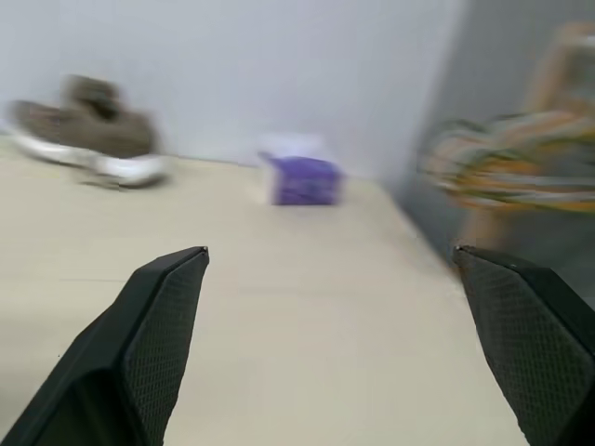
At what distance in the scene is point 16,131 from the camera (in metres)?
0.571

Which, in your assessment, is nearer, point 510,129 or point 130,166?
point 510,129

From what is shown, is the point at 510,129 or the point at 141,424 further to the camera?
the point at 510,129

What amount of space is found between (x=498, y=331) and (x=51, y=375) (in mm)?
88

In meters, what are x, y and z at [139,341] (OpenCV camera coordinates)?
(-0.026, 0.020, 0.062)

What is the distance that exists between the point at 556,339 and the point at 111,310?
7.9 centimetres

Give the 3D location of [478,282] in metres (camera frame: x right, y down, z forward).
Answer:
(0.047, 0.015, 0.092)

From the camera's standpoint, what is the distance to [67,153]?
0.560 metres

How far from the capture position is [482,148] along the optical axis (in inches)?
15.84

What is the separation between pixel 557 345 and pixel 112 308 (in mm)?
79

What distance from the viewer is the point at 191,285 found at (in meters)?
0.090

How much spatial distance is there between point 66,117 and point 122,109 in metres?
0.082

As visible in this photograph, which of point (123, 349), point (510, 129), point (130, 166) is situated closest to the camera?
point (123, 349)

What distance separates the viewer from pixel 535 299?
0.069 m

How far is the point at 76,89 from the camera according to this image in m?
0.536

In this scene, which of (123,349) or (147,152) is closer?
(123,349)

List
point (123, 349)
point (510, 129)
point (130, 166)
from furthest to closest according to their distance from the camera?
point (130, 166), point (510, 129), point (123, 349)

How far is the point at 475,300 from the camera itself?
0.094 meters

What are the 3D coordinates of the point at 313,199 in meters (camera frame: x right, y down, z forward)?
(0.037, -0.042, 0.648)

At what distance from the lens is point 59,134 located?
1.819ft

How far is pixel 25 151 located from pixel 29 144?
4.0 centimetres

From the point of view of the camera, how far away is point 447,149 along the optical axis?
41.8 cm

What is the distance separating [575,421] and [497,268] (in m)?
0.031
